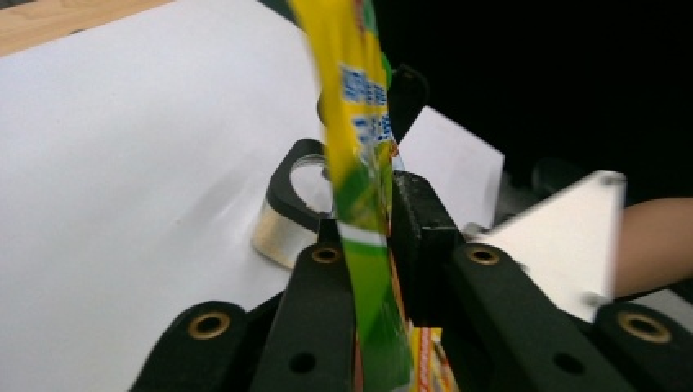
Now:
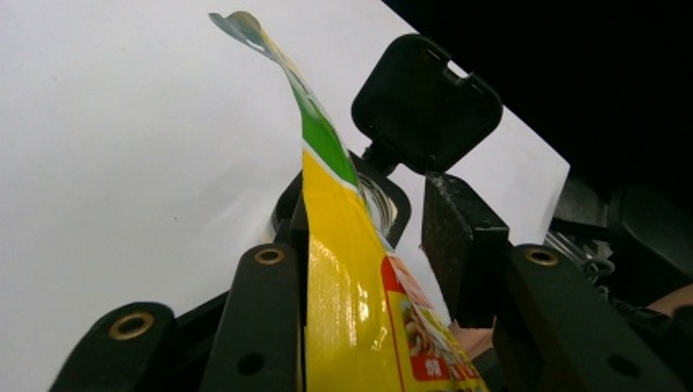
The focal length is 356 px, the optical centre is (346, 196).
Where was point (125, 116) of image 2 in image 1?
[122, 146]
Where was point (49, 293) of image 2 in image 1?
[76, 290]
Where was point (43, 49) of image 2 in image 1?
[45, 99]
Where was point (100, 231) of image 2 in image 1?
[114, 237]
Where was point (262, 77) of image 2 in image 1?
[235, 108]
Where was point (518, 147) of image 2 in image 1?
[457, 145]
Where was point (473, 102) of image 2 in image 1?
[405, 86]
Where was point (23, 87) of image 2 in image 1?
[32, 129]
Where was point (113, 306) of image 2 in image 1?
[134, 296]
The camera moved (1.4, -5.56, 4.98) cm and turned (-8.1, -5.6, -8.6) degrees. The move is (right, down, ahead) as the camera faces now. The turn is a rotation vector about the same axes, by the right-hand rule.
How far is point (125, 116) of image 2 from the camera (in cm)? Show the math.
Match in image 1: (122, 146)
Lens distortion: small
Without the rotation = (122, 146) rotated by (8.1, 5.6, 8.6) degrees = (174, 67)
Parallax in x = 174 - 125 = 49 px
Pixels from centre = 174 - 346 = -172 px
Depth = (focal length * move right - pixels from centre * move ahead) / parallax = (356 * 1.4 - (-172) * 4.98) / 49 = (498.4 - (-856.56)) / 49 = 1354.96 / 49 = 27.7 cm
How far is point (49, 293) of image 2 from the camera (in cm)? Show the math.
Match in image 1: (76, 290)
Lens distortion: small
Without the rotation = (76, 290) rotated by (8.1, 5.6, 8.6) degrees = (125, 198)
Parallax in y = 198 - 293 = -95 px
Pixels from centre = 198 - 196 = 2 px
Depth = (focal length * move down - pixels from centre * move ahead) / parallax = (356 * (-5.56) - 2 * 4.98) / (-95) = (-1979.36 - 9.96) / (-95) = -1989.32 / (-95) = 20.9 cm
